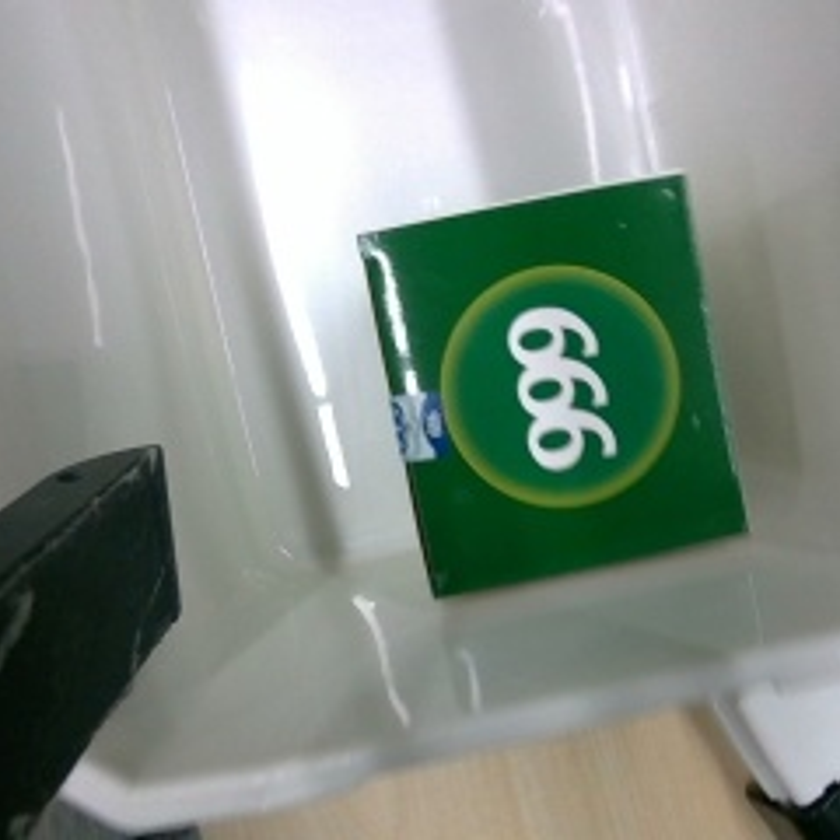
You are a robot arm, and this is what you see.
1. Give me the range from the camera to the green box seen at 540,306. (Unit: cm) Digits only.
16.1
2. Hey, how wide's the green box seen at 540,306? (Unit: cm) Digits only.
6.9
